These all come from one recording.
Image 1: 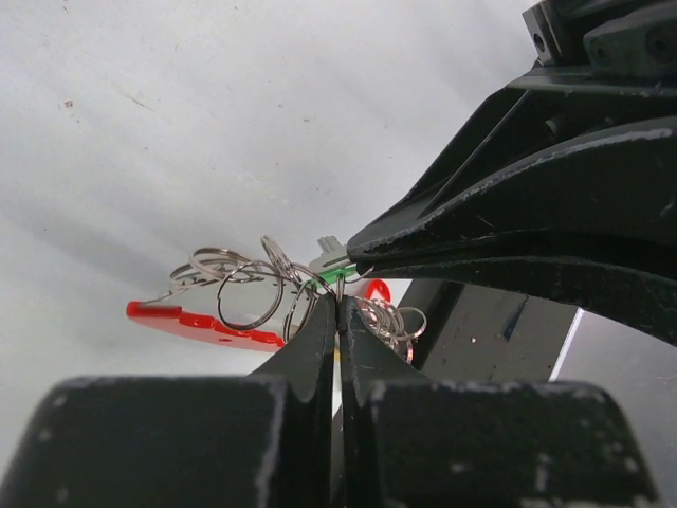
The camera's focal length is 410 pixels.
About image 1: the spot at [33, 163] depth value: 9.1 inches
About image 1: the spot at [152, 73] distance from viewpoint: 10.2 inches
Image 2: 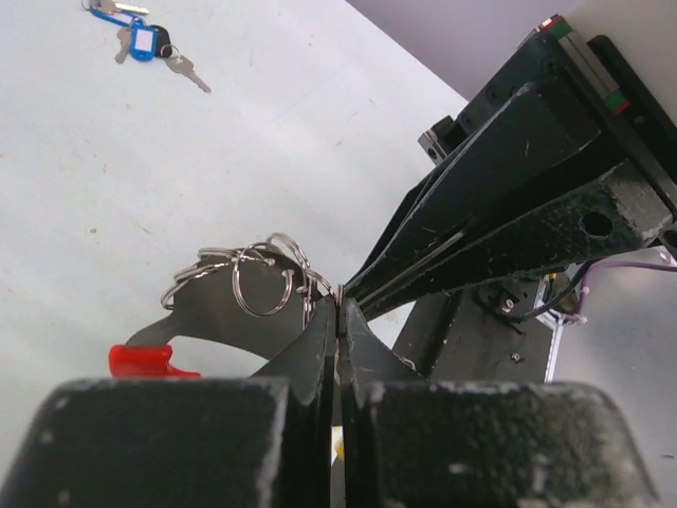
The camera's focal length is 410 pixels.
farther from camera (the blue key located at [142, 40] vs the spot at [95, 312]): the blue key located at [142, 40]
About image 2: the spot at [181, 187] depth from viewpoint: 14.1 inches
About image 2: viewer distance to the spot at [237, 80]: 17.6 inches
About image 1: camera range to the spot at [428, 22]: 13.7 inches
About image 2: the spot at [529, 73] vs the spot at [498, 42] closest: the spot at [529, 73]
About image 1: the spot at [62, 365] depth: 9.0 inches
